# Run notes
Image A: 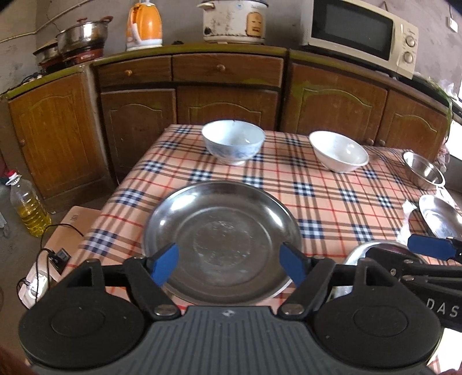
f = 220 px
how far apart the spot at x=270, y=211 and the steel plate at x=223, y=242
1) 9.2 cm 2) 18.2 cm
1)
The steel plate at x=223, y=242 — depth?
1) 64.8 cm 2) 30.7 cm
2)
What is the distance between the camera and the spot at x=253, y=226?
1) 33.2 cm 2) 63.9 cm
1)
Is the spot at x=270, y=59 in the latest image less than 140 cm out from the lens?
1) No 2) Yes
2)
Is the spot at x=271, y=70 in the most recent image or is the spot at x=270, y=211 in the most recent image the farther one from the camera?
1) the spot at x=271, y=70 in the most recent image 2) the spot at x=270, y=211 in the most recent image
1)
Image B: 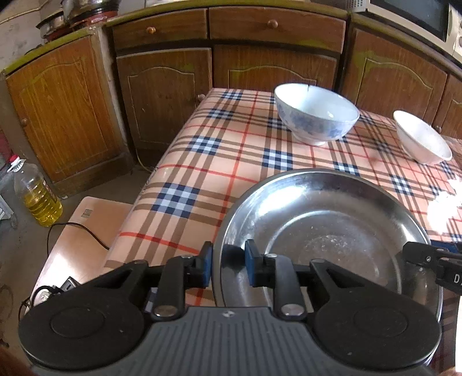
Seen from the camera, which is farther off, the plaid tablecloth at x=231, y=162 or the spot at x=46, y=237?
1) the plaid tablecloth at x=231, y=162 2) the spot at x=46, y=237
2)
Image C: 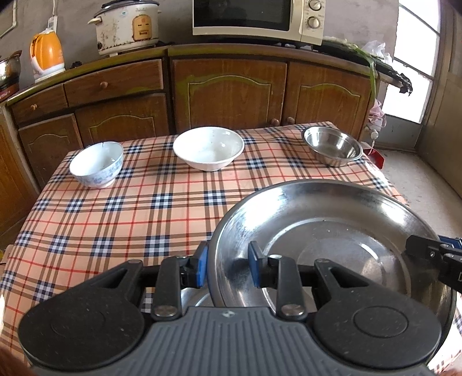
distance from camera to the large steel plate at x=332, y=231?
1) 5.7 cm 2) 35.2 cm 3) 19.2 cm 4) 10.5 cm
3)
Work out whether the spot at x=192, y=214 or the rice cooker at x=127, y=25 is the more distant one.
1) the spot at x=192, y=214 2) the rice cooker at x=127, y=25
2)
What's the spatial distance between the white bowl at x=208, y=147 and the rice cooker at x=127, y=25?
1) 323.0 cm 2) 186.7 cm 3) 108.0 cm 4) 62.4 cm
4)
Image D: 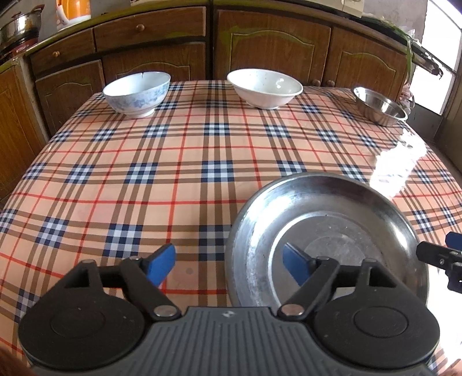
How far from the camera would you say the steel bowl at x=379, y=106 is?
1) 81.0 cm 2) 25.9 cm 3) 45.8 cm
3)
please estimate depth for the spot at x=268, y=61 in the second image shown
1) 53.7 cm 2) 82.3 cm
1)
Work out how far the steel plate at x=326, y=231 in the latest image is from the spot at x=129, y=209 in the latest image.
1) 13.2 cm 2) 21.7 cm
2)
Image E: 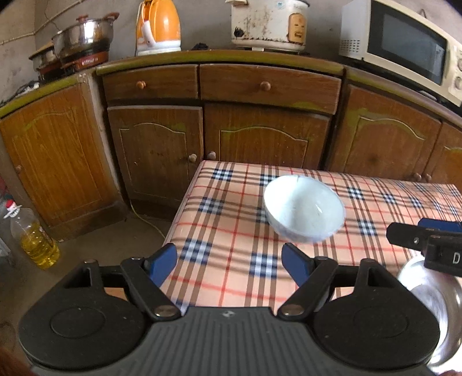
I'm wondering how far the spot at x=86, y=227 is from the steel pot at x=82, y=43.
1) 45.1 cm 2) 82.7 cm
2)
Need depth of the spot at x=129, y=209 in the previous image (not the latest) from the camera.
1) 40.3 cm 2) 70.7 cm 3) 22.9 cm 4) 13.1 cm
3)
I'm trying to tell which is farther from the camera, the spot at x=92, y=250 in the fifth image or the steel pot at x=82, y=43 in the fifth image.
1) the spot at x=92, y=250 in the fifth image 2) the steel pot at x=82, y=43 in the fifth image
1)
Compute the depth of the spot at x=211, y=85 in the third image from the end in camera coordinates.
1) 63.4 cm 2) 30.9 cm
1)
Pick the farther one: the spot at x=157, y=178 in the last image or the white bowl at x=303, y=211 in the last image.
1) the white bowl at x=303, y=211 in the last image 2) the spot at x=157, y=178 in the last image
2)
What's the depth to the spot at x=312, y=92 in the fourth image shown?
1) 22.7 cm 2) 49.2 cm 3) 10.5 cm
2)
